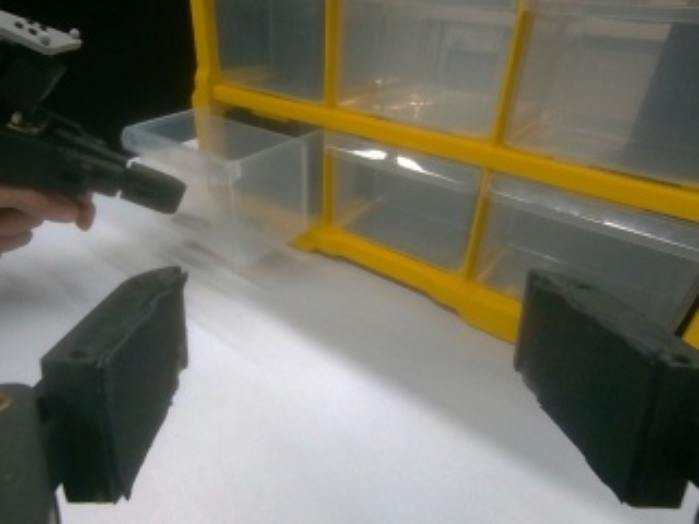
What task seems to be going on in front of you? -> Opening or closing a drawer.
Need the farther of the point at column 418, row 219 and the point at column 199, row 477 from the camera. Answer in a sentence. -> The point at column 418, row 219 is more distant.
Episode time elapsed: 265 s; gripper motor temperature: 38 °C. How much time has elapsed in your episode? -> 265 s.
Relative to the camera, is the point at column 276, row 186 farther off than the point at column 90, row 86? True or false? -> false
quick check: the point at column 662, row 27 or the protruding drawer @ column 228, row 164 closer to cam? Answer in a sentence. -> The point at column 662, row 27 is closer.
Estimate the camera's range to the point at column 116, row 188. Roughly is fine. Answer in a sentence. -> I'd estimate 30 cm.
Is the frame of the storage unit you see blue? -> No, it's yellow.
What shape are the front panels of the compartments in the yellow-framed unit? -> They are roughly rectangular.
